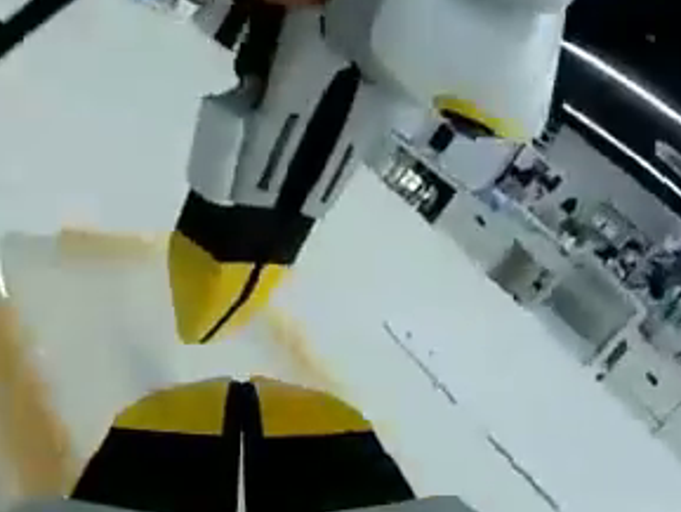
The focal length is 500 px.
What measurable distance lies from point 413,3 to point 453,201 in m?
2.411

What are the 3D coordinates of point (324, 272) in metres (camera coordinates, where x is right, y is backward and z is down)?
(-0.018, -0.559, 0.018)

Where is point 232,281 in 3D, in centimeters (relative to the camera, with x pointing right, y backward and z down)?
(-3.9, -17.7, 1.0)

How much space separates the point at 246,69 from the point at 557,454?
565mm

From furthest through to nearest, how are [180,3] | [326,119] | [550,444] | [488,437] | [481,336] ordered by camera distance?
[180,3] → [481,336] → [550,444] → [488,437] → [326,119]

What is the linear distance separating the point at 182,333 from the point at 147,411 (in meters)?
0.098

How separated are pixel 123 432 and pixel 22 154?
0.363 m

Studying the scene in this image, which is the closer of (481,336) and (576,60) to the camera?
(481,336)

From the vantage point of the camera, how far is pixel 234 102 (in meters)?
0.147

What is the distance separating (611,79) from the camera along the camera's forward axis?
3.872 metres

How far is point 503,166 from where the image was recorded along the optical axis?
2460 mm

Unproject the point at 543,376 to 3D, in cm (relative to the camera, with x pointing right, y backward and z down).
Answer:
(32.6, -73.6, 19.9)

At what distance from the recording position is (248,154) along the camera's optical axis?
0.148 metres

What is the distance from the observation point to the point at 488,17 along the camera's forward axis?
123 mm

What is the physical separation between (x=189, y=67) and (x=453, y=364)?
0.814m

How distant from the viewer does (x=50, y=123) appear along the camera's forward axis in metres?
0.417

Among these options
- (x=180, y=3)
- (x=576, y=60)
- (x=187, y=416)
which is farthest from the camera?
(x=576, y=60)

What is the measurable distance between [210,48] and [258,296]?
1369mm

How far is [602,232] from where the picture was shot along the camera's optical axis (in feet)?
15.610

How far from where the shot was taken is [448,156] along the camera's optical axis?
2537mm

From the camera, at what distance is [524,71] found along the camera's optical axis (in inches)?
5.02

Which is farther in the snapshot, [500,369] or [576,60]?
[576,60]
